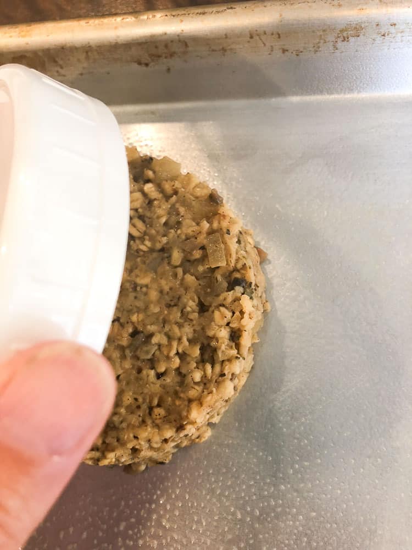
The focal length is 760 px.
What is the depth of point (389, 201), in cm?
23.5
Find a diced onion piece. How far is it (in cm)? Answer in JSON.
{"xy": [215, 250], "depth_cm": 19.5}
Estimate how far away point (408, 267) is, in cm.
22.8
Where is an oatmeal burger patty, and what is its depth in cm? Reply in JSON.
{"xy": [177, 317], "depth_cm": 19.2}
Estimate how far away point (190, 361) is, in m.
0.191
